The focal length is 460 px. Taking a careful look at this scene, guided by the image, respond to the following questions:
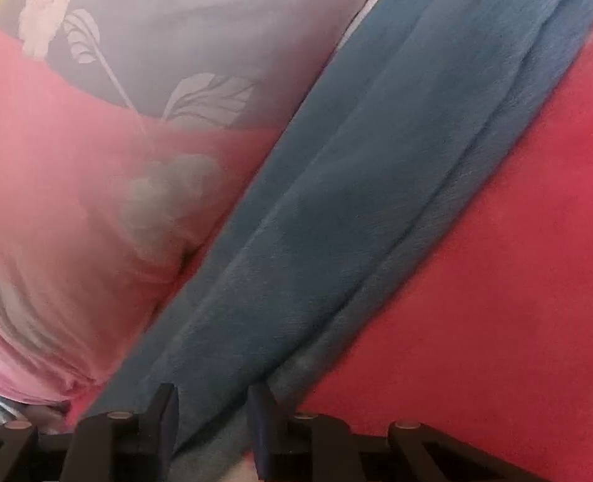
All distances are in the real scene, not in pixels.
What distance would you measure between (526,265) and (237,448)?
13.4 centimetres

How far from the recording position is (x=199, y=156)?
31.7 cm

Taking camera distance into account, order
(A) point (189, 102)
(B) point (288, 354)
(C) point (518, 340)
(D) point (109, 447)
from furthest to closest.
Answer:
(A) point (189, 102) > (B) point (288, 354) > (C) point (518, 340) > (D) point (109, 447)

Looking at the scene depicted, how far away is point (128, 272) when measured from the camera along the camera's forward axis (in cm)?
37.2

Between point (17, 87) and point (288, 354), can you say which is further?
point (17, 87)

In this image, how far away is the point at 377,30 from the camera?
0.23 meters

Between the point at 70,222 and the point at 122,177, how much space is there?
0.207 feet

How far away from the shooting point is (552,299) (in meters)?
0.10

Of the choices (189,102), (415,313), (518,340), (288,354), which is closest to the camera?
(518,340)

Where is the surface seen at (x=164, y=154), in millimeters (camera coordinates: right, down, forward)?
(-91, -61, 311)

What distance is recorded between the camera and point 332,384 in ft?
0.51

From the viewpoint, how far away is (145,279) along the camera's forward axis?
0.39 metres

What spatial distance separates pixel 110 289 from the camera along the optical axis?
0.38 metres

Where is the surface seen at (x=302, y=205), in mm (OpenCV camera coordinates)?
(2, -14, 185)

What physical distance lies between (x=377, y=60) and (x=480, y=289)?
0.14 m

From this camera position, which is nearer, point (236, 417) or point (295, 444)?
point (295, 444)

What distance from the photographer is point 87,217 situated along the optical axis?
0.33 meters

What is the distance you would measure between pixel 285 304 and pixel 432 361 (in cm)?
6.8

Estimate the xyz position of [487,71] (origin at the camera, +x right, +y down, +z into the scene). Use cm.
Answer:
(7.0, -6.0, 14.9)

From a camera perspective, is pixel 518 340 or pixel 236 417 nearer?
pixel 518 340

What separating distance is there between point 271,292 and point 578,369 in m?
0.12

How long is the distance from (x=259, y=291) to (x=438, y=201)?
80 millimetres

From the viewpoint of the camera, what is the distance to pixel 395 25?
0.715 ft
